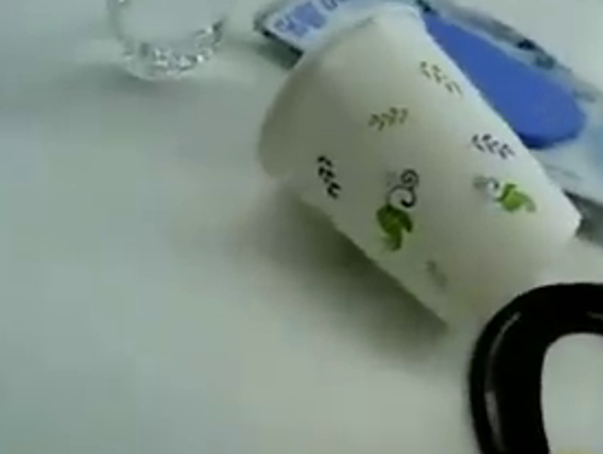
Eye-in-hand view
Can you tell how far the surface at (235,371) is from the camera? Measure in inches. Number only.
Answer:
5.3
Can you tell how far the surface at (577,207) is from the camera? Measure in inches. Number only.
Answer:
7.1
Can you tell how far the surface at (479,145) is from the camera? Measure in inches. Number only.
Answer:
4.4
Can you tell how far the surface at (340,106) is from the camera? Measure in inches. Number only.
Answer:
4.6
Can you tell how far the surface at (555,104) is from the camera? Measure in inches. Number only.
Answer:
8.3
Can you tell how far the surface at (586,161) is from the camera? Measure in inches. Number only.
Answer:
7.6
